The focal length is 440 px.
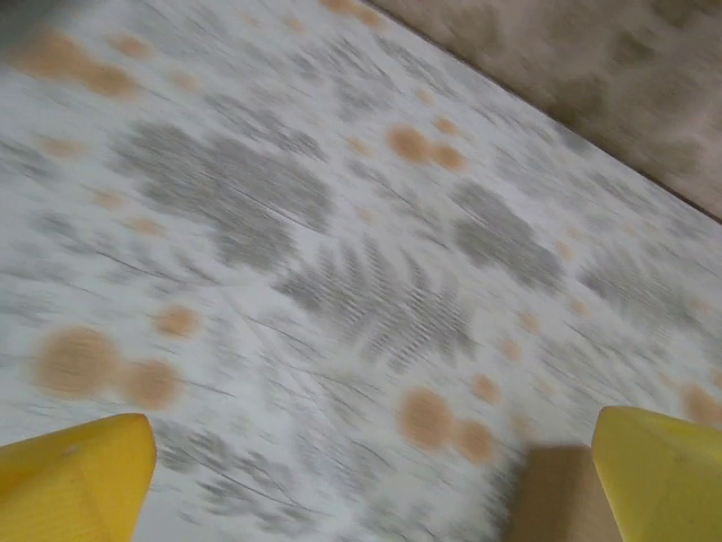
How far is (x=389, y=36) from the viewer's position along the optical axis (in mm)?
456

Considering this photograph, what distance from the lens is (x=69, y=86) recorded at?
303 mm

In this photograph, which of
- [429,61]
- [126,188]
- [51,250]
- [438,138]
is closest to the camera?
[51,250]

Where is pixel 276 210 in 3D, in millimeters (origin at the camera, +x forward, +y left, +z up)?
(325, 65, 45)

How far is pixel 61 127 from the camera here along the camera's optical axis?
0.949 ft

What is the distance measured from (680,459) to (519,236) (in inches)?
14.09

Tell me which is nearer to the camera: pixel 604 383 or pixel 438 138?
pixel 604 383

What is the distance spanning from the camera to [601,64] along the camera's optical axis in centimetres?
45.8

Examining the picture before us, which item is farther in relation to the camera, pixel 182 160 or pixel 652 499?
pixel 182 160

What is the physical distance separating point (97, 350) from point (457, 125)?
0.36 m

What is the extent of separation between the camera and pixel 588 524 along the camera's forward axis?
25.1 centimetres

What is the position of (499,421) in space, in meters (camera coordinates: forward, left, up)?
(0.324, -0.099, -0.111)

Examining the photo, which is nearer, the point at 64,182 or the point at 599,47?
the point at 64,182

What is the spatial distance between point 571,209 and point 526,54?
17.6 cm

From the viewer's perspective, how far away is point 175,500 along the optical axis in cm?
23.2

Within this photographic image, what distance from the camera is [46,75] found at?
300mm

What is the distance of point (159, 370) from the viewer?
0.25 metres

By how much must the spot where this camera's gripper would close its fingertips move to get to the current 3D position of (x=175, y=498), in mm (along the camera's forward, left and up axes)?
(139, 103, -87)

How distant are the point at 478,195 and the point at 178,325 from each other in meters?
0.28

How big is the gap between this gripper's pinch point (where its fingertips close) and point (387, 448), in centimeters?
20.9

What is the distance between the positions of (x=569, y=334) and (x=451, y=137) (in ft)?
0.70

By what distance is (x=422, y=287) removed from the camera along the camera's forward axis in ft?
1.13

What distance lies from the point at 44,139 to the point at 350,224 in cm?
21.2

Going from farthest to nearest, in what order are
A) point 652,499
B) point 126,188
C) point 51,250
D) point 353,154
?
1. point 353,154
2. point 126,188
3. point 51,250
4. point 652,499

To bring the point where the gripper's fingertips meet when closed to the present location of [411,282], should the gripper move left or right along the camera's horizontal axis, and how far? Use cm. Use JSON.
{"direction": "right", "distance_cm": 3.4}

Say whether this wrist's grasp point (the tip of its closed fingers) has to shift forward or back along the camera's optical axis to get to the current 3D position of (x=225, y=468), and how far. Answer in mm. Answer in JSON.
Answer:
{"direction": "forward", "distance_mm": 153}

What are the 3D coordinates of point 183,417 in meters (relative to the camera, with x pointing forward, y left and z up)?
(0.249, 0.104, -0.083)
